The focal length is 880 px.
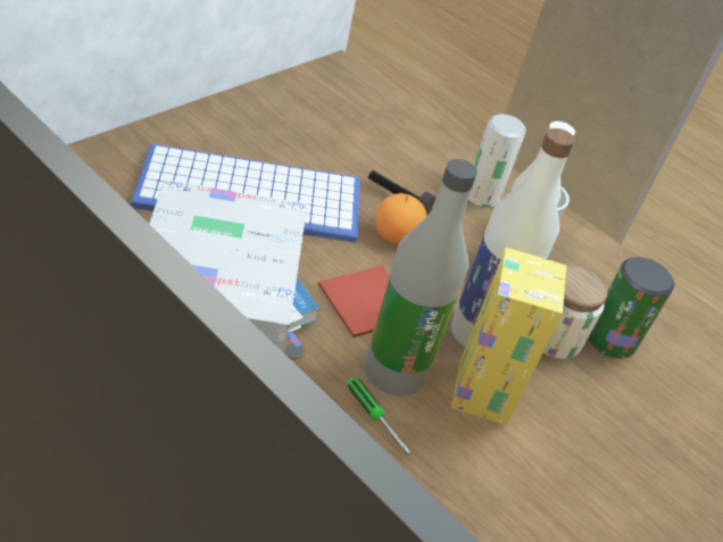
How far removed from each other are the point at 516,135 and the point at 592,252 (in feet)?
0.679

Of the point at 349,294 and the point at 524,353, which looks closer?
the point at 524,353

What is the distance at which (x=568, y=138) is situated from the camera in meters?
0.911

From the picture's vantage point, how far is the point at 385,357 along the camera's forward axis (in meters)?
0.981

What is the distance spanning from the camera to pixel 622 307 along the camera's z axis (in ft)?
3.507

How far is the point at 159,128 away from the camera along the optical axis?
1.292 metres

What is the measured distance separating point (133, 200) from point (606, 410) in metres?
0.650

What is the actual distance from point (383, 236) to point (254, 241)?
0.787ft

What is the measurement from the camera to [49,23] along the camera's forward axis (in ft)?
3.574

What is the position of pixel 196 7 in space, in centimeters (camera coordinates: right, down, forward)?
(-23.5, -37.4, 124.7)

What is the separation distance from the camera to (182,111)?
1333mm

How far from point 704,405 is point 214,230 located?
2.071 feet

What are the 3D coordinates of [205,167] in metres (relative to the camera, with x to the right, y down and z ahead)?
(-0.217, -0.144, 1.224)

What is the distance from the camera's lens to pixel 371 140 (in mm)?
1369

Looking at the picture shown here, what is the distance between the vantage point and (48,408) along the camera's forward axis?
697mm

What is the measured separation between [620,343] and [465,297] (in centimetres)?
20.8

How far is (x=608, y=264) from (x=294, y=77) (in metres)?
0.589

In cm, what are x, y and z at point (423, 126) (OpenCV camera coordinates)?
(9.9, -23.2, 142.3)

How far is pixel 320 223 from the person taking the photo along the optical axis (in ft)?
3.873
